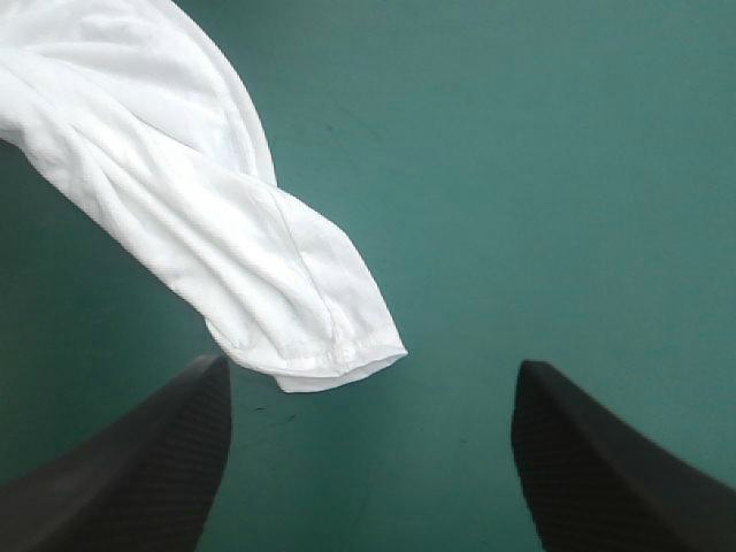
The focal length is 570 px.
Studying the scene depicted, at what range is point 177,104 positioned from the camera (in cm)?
33.1

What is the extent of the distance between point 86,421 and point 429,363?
7.89 inches

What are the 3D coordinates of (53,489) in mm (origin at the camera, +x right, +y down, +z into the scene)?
(-39, 30, 71)

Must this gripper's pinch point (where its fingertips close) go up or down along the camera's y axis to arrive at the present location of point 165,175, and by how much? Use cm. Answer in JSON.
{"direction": "up", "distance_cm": 7.4}

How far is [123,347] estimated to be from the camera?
334 millimetres

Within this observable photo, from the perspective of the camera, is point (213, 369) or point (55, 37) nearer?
point (213, 369)

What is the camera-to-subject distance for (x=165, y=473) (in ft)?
0.287

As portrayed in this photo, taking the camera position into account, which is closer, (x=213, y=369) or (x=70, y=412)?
(x=213, y=369)

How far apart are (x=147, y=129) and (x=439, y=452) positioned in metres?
0.254

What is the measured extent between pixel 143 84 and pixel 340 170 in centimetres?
13.2

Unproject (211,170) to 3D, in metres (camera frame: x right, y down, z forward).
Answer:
(-0.094, -0.047, 0.344)

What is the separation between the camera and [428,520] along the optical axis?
1.082 ft

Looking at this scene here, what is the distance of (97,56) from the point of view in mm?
363

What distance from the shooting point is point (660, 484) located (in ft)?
0.247

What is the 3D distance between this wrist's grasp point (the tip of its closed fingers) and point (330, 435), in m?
0.227

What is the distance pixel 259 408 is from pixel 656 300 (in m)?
0.254

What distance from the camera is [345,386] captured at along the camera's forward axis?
339 millimetres

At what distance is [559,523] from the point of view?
0.098 metres

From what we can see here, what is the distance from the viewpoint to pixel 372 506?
1.080ft

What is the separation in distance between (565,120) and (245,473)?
29.8cm

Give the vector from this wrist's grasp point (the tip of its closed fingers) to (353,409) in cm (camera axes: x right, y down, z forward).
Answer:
(-0.9, 6.3, 21.5)

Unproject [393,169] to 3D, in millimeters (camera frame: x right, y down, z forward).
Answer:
(17, -51, 364)

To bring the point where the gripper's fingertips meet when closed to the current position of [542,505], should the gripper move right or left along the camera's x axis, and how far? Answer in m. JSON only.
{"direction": "right", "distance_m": 0.031}

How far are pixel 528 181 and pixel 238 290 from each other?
19.6 cm
